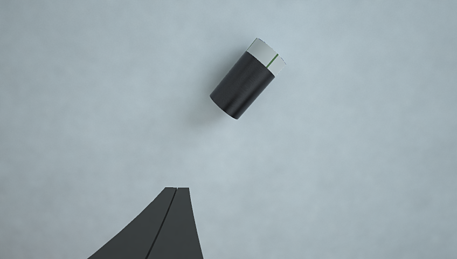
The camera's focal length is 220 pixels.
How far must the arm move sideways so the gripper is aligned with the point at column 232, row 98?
Right by 35 millimeters.
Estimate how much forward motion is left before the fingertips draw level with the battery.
59 millimeters.
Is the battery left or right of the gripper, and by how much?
Right by 47 millimeters.
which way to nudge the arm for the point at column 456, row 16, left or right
Right.
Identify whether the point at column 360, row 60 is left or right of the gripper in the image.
Right.
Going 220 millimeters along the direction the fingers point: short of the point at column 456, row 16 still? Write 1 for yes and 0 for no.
0
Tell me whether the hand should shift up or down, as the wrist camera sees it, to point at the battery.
Up.
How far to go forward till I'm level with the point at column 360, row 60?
92 millimeters.
